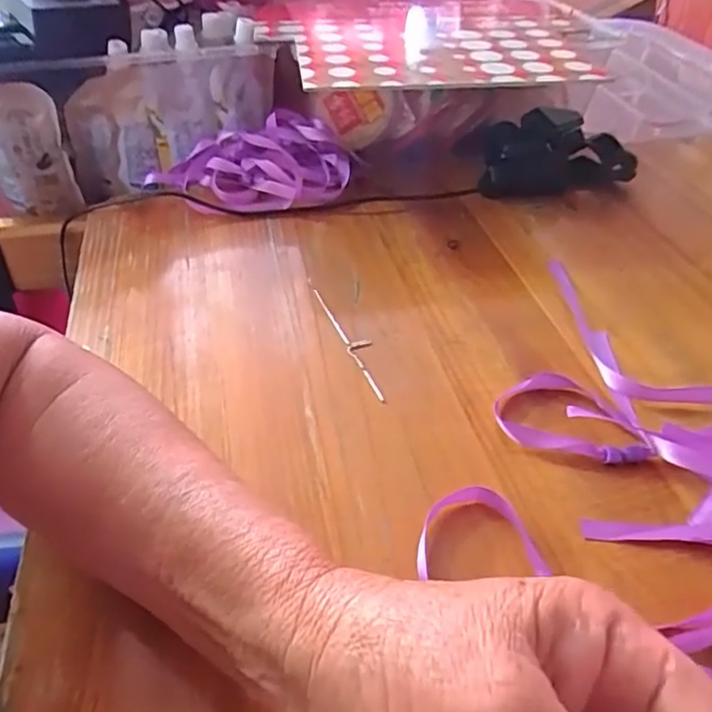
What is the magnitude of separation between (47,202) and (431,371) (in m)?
0.420

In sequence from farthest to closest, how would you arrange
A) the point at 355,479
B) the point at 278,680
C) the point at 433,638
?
the point at 355,479 → the point at 278,680 → the point at 433,638

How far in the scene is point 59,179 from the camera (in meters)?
0.564

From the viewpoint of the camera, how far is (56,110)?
523mm

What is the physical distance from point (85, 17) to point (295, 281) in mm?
292

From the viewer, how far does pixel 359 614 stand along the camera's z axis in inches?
6.30

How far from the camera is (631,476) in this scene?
0.309 m

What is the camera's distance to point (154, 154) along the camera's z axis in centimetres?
57.2

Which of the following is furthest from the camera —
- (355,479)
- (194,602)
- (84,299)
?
(84,299)

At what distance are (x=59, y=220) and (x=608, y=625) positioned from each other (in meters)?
0.543

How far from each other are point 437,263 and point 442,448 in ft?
0.569

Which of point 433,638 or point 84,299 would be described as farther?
point 84,299

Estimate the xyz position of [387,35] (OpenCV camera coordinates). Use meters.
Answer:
(0.029, -0.288, 0.561)

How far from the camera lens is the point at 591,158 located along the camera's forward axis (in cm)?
54.9

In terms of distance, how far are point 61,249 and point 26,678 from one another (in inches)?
15.61

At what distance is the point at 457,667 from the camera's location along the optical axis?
0.139 metres

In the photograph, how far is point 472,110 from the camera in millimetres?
564

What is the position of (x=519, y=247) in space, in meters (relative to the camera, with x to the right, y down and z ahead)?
(0.124, -0.083, 0.477)

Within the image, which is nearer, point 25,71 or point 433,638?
point 433,638

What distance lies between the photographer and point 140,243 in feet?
1.589

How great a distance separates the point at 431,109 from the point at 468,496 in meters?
0.410

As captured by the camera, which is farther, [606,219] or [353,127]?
[353,127]

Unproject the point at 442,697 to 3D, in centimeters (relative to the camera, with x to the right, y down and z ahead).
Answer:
(1.9, 7.3, 13.6)
